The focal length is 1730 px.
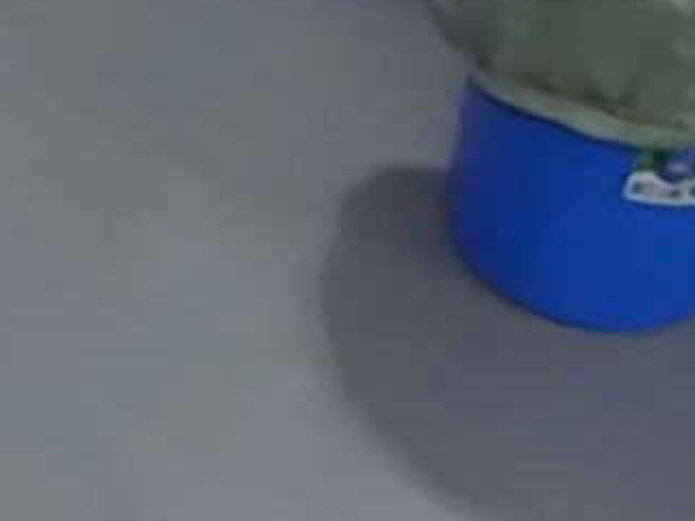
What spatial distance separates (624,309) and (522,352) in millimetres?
212

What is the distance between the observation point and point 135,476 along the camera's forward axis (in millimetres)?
1507

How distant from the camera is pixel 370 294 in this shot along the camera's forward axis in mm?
1728

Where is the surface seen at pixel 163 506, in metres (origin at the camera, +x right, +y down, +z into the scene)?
(-0.158, 0.213, 1.498)

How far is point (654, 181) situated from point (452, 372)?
0.26 m

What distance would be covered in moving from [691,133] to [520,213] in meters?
0.28

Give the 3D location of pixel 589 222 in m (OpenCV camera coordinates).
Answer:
(0.250, -0.041, 1.852)

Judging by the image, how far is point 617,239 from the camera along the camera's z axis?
1.88 meters

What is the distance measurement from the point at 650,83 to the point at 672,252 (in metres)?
0.34

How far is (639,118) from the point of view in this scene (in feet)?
5.22

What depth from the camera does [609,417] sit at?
1.75 metres

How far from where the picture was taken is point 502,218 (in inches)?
72.50

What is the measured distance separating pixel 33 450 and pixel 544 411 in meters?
0.51

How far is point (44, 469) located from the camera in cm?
147.4

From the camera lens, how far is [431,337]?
171.7 cm

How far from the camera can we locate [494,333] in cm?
175.5

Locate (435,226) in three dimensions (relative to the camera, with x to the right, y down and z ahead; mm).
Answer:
(92, -36, 1868)
